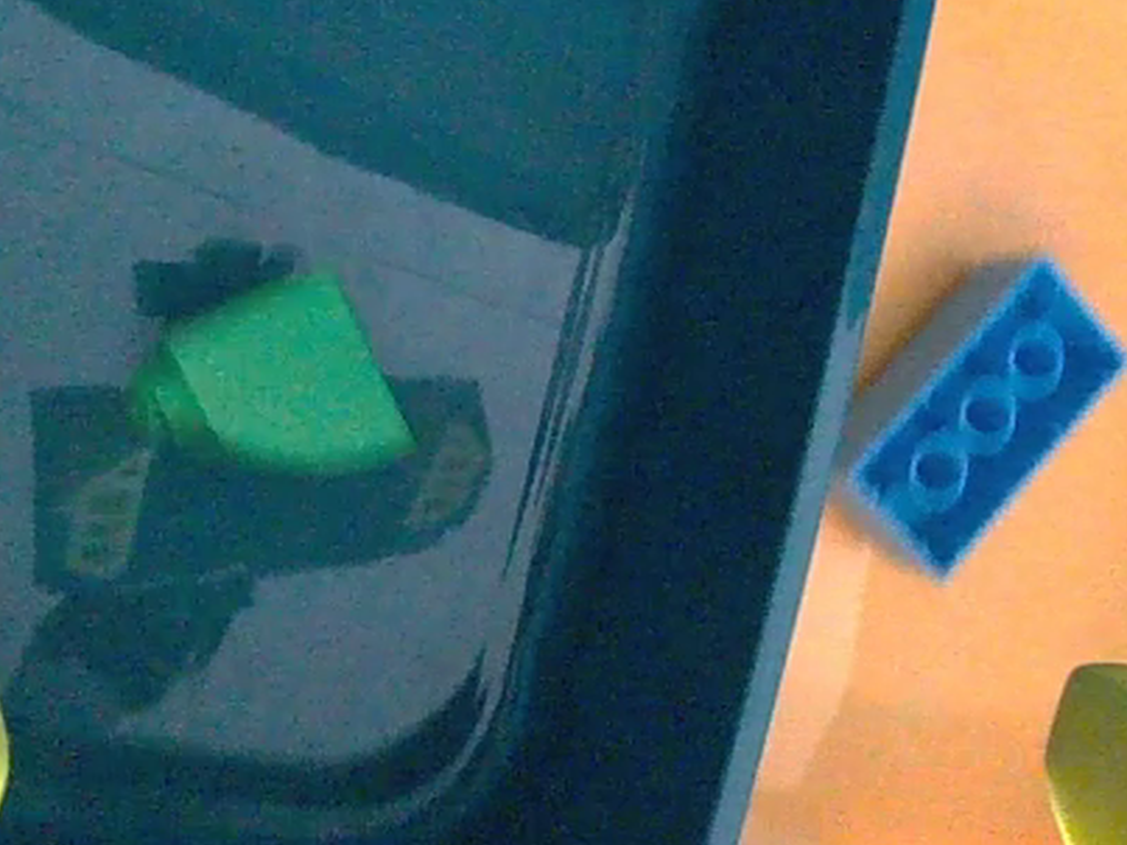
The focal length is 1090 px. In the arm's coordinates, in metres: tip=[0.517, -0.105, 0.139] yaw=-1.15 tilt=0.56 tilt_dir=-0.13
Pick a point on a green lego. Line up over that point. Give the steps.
Green lego: at (269, 381)
Going straight down, the gripper lands at: (327, 499)
Gap right in the image ≈ -0.014 m
Gap up in the image ≈ 0.024 m
Image right, in the arm's axes = (cos(yaw), sin(yaw)) = (cos(-1.15), sin(-1.15)) = (0.408, -0.913)
Image up, in the arm's axes = (-sin(yaw), cos(yaw)) = (0.913, 0.408)
Move = gap right × image right + gap up × image up = -0.014 × (0.408, -0.913) + 0.024 × (0.913, 0.408) = (0.016, 0.023) m
Target = tip + move = (0.517, -0.105) + (0.016, 0.023) = (0.533, -0.082) m
Length of the move = √(0.016² + 0.023²) = 0.028 m
Lined up already (within 0.02 m)? 0.028 ≥ 0.02, so no
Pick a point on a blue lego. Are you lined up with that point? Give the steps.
Blue lego: at (988, 409)
Going straight down, the gripper lands at: (327, 499)
Gap right in the image ≈ 0.134 m
Gap up in the image ≈ 0.015 m
Image right, in the arm's axes = (cos(yaw), sin(yaw)) = (cos(-1.15), sin(-1.15)) = (0.408, -0.913)
Image up, in the arm's axes = (-sin(yaw), cos(yaw)) = (0.913, 0.408)
Move = gap right × image right + gap up × image up = 0.134 × (0.408, -0.913) + 0.015 × (0.913, 0.408) = (0.068, -0.116) m
Target = tip + move = (0.517, -0.105) + (0.068, -0.116) = (0.585, -0.221) m
Length of the move = √(0.068² + (-0.116)²) = 0.134 m
Lined up (within 0.02 m)? 0.134 ≥ 0.02, so no
